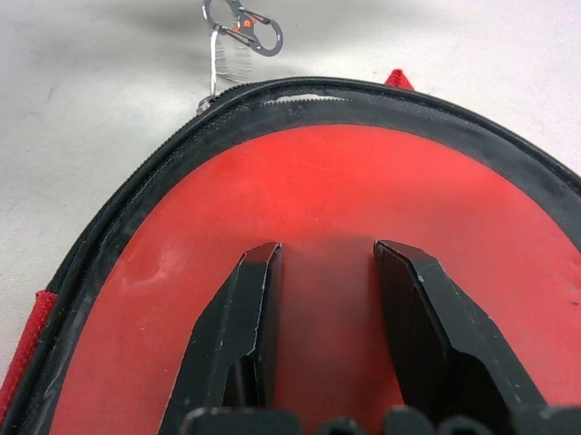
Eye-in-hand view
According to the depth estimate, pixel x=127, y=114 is 14.2 cm from the camera.
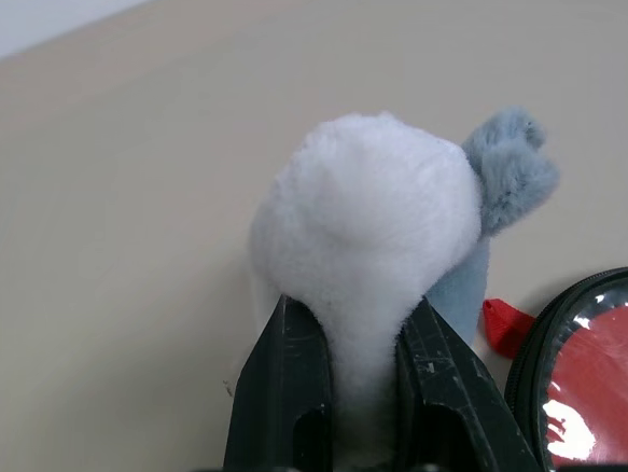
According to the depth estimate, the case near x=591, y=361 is 16.7 cm from the camera.
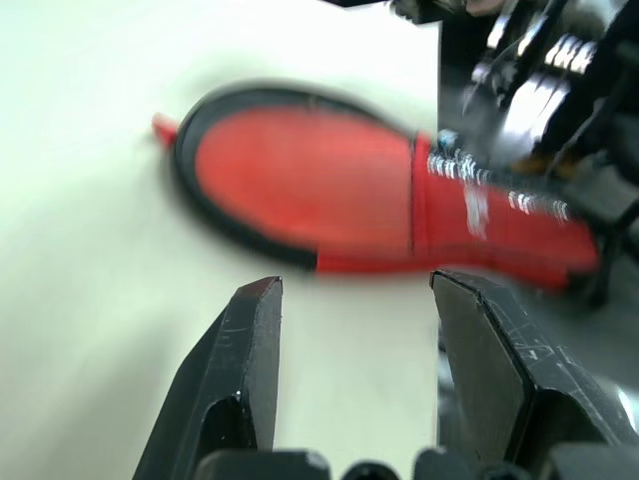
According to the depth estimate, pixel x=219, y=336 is 7.1 cm from the camera.
